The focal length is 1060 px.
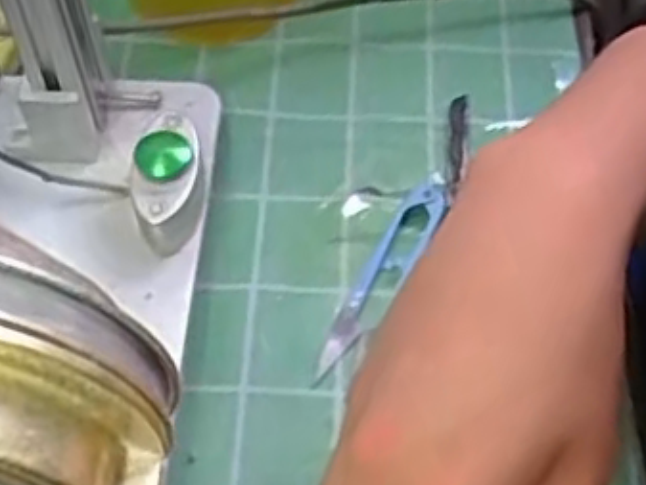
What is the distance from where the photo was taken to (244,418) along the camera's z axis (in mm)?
430

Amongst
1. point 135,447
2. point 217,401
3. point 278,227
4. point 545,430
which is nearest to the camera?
point 135,447

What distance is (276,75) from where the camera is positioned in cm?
53.0

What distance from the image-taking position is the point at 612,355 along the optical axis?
0.311 m

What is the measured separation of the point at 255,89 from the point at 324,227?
0.087m

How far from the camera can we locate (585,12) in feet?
1.808

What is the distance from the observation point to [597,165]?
324 mm

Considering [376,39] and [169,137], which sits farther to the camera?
[376,39]

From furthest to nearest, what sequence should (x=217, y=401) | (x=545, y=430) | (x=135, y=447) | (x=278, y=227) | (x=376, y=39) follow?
1. (x=376, y=39)
2. (x=278, y=227)
3. (x=217, y=401)
4. (x=545, y=430)
5. (x=135, y=447)

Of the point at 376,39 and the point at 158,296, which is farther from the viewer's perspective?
the point at 376,39

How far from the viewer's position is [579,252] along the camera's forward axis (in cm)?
31.5

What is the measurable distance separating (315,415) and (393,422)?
11.9 cm

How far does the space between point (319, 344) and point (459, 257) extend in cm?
14.1

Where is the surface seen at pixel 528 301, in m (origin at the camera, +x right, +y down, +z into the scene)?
(0.060, 0.017, 0.312)

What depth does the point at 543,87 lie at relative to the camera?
20.63 inches

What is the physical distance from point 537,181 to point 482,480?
9.1 centimetres

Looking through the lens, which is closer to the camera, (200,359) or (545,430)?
(545,430)

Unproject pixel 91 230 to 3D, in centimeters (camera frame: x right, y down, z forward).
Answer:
(-9.9, -0.5, 45.7)

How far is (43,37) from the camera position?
43.4 cm

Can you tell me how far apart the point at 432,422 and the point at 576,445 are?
43 millimetres

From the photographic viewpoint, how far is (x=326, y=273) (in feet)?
1.532

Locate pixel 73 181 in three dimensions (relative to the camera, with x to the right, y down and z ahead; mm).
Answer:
(-109, -27, 469)

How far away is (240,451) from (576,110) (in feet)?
0.613
